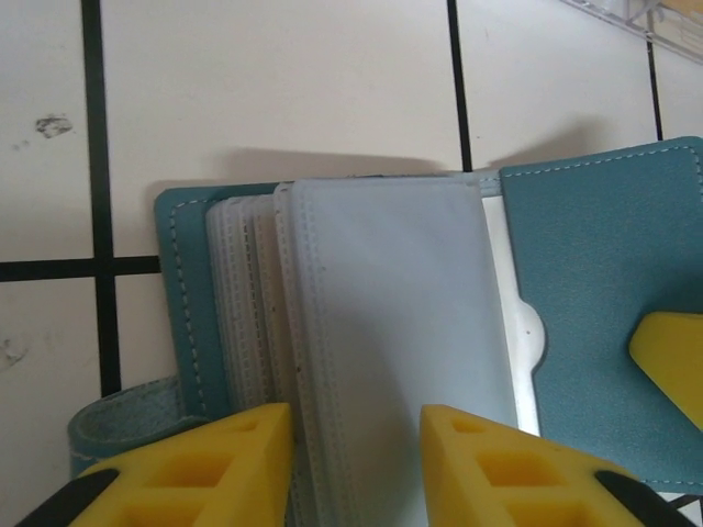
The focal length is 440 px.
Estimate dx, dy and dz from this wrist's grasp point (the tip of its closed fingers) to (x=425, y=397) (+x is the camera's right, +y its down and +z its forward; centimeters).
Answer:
(1.6, -0.3, 0.8)

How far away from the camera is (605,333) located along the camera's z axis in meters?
0.129

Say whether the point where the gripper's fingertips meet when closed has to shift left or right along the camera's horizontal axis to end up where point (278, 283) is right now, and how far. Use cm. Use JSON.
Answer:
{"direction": "left", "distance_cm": 1.7}

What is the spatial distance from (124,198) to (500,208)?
4.10 inches

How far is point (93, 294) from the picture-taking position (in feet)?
0.299

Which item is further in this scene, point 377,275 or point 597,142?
point 597,142

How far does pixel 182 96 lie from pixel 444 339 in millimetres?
85

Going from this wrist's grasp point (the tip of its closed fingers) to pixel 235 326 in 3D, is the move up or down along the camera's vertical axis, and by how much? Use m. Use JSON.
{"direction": "up", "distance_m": 0.021}

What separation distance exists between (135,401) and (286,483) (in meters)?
0.036

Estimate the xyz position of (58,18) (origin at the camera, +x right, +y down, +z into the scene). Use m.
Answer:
(-0.062, -0.053, 0.092)

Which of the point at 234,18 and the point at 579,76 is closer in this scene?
the point at 234,18

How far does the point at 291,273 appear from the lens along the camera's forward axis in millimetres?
93

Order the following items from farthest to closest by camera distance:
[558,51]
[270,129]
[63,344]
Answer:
[558,51]
[270,129]
[63,344]

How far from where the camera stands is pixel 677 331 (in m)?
0.118

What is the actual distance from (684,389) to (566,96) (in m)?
0.102

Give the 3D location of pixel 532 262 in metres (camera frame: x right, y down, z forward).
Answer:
(0.055, -0.001, 0.131)

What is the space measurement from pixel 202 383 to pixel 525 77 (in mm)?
138

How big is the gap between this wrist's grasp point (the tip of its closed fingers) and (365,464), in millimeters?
9

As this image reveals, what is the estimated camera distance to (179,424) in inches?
3.60

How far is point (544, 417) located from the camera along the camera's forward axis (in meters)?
0.133

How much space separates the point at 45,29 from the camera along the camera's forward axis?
0.091m

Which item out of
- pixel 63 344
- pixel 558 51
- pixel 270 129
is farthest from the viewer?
pixel 558 51

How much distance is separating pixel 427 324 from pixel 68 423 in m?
0.080

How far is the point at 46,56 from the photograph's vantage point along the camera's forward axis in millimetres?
91

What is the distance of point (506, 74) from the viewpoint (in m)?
0.143

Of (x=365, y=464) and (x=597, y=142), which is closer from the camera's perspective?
(x=365, y=464)

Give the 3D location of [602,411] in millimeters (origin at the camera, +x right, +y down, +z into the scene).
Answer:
(76, 44, 130)
